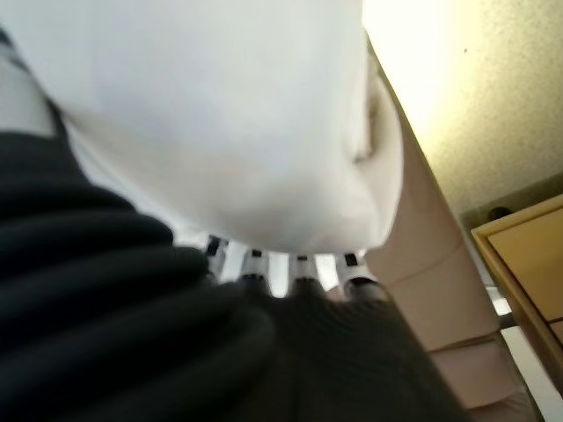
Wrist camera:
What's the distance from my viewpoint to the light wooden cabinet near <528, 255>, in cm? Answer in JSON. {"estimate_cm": 35.3}
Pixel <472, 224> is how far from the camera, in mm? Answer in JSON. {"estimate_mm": 393}
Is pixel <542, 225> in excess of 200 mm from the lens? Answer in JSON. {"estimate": true}
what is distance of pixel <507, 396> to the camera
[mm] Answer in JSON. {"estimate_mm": 383}
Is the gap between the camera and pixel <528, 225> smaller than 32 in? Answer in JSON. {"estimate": true}
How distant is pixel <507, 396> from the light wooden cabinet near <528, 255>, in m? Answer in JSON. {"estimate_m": 0.223}
